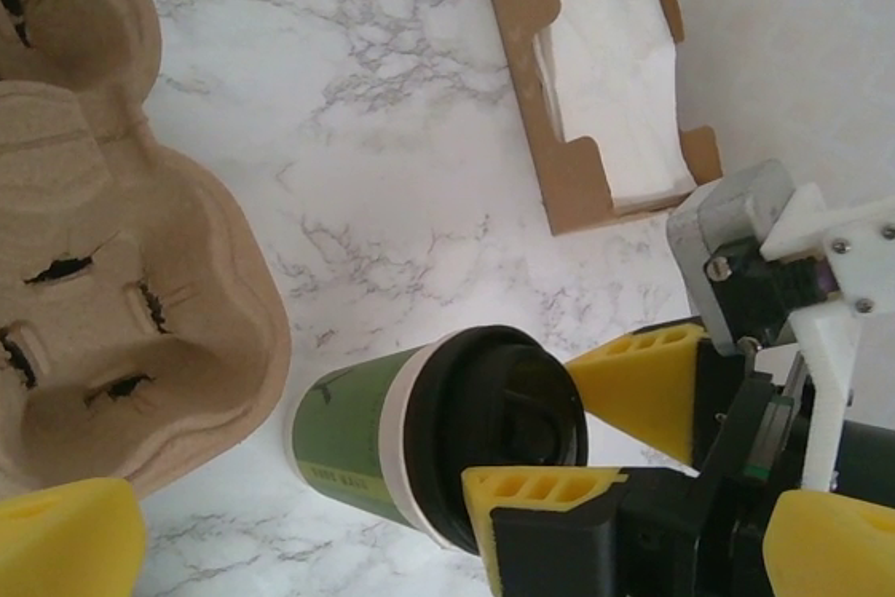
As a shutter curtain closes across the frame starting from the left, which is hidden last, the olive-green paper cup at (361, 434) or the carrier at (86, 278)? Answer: the olive-green paper cup
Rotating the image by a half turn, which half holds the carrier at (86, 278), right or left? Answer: right
